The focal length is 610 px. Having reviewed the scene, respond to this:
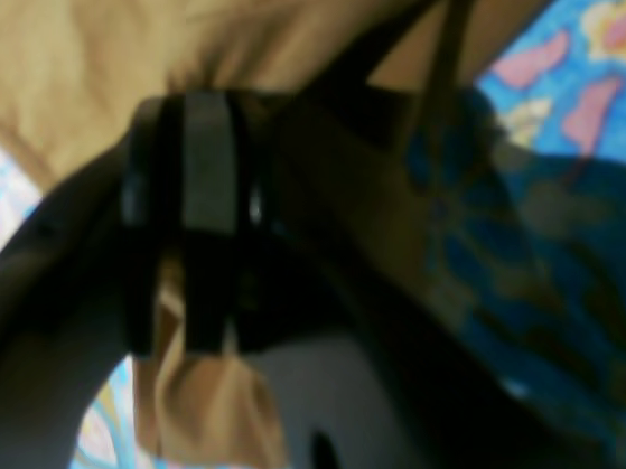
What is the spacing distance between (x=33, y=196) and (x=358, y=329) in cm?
17.1

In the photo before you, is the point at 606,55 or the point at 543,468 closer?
the point at 543,468

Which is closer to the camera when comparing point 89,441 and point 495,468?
point 495,468

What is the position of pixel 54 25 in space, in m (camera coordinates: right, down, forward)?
(-0.078, -0.063, 0.169)

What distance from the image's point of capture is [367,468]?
7.2cm

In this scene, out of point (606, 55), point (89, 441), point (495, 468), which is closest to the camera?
point (495, 468)

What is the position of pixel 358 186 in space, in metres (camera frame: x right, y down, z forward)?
(0.009, -0.011, 0.136)

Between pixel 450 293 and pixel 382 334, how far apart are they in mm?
78

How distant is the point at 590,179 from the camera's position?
129mm

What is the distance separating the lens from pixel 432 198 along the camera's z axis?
0.457 feet

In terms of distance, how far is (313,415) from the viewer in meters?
0.09

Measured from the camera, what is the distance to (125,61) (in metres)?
0.16

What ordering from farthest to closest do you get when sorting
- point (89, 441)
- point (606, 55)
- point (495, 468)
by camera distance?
point (89, 441)
point (606, 55)
point (495, 468)

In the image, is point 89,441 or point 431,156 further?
point 89,441

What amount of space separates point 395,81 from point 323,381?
70mm

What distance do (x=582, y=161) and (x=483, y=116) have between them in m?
0.02

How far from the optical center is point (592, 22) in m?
0.12

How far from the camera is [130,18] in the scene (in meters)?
0.15

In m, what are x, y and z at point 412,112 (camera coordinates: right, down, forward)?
(0.020, -0.026, 0.131)

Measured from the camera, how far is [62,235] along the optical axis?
7.9 cm

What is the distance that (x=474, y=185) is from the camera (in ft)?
0.46

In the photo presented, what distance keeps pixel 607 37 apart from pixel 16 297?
11.0 cm
